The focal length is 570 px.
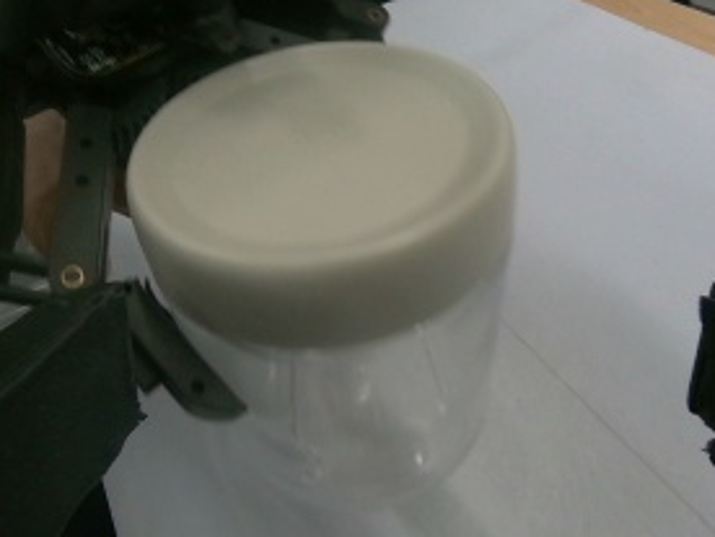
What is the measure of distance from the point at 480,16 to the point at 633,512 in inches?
17.49

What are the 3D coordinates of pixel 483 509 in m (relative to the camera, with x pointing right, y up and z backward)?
(0.051, -0.098, -0.228)

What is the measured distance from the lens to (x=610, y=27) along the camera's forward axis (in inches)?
19.25

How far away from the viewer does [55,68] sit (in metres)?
0.139

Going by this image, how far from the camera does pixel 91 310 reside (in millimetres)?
75

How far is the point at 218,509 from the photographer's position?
239 mm

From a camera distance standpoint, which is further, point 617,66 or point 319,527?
point 617,66

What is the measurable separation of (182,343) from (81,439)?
56 mm

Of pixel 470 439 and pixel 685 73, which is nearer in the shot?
pixel 470 439

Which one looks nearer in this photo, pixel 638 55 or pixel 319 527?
pixel 319 527

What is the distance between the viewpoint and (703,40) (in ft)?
1.549

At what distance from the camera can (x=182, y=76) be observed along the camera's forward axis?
153mm

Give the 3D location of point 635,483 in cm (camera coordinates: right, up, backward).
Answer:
(11.4, -8.8, -22.9)

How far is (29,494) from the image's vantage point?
2.42 inches

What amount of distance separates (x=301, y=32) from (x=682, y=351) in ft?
0.742

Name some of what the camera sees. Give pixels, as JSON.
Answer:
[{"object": "jar", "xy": [330, 252]}]

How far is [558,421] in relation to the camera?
0.250m
